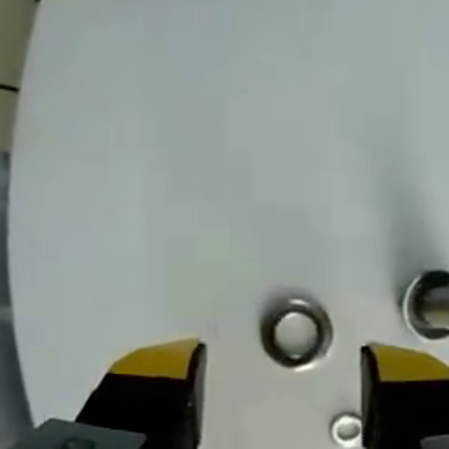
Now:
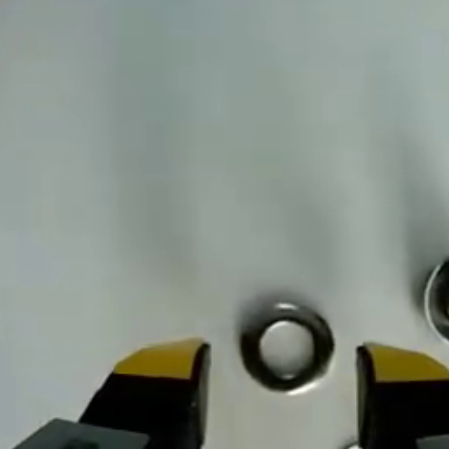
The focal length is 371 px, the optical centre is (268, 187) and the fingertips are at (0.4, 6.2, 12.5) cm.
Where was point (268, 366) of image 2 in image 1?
[280, 347]
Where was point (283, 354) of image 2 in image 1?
[293, 339]
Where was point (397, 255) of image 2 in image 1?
[386, 268]
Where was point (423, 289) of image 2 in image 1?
[403, 295]
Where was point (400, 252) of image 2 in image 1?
[389, 265]
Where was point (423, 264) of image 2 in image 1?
[405, 276]
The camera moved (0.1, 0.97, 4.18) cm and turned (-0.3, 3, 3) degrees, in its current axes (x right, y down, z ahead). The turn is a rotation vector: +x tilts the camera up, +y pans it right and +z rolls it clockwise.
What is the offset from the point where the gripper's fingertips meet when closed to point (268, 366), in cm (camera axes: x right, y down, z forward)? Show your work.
In image 1: (280, 347)
Lens distortion: large, but it has little effect on this depth
Corrected for the turn = (280, 347) rotated by (0.3, -3, -3) degrees = (269, 344)
Parallax in y = 344 - 366 = -22 px
Pixels from centre = 344 - 187 = 157 px
Depth = (focal length * move down - pixels from centre * move ahead) / parallax = (371 * 0.97 - 157 * 4.18) / (-22) = (359.87 - 656.26) / (-22) = -296.39 / (-22) = 13.5 cm
Right of the camera ≈ 0.0 cm
Down from the camera ≈ 7.1 cm
From the fingertips = (right, down, depth) - fingertips = (0.0, 7.1, 13.5) - (0.4, 6.2, 12.5) = (-0.4, 0.9, 1.0) cm
Would closing now pinch that exact spot? maybe
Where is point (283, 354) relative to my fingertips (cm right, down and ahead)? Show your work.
In image 1: (293, 339)
Lens distortion: large, but it has little effect on this depth
Corrected for the turn = (293, 339) rotated by (0.3, -3, -3) degrees = (281, 335)
Parallax in y = 335 - 354 = -19 px
Pixels from centre = 335 - 187 = 148 px
Depth = (focal length * move down - pixels from centre * move ahead) / parallax = (371 * 0.97 - 148 * 4.18) / (-19) = (359.87 - 618.64) / (-19) = -258.77 / (-19) = 13.6 cm
Right of the camera ≈ 0.6 cm
Down from the camera ≈ 6.6 cm
From the fingertips = (right, down, depth) - fingertips = (0.6, 6.6, 13.6) - (0.4, 6.2, 12.5) = (0.2, 0.4, 1.1) cm
Would closing now pinch that exact spot? maybe
